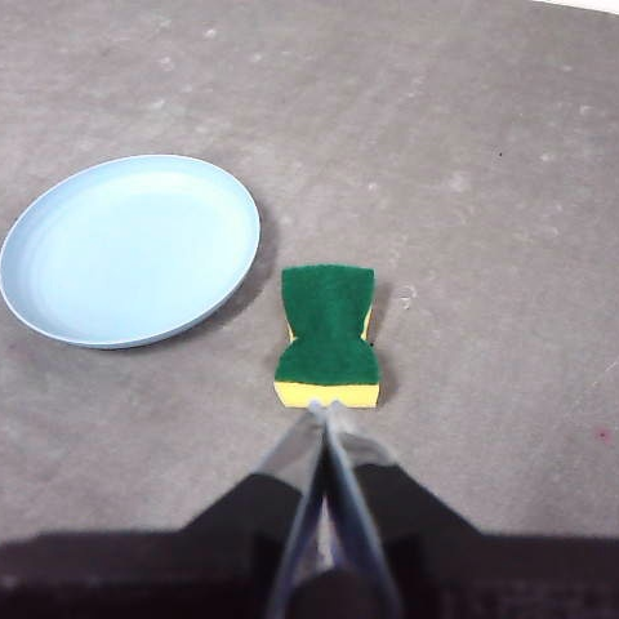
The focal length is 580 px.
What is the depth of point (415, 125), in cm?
56.0
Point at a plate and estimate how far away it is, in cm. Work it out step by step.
Location: (130, 249)
Endpoints: (0, 293), (259, 212)
Apparent size = √((259 − 0)² + (293 − 212)²) = 271 px
Actual size ≈ 20.1 cm
Distance = focal length × actual size ÷ apparent size = 580 × 20.1 ÷ 271 = 43.0 cm
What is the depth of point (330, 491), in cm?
11.4
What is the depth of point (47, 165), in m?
0.547
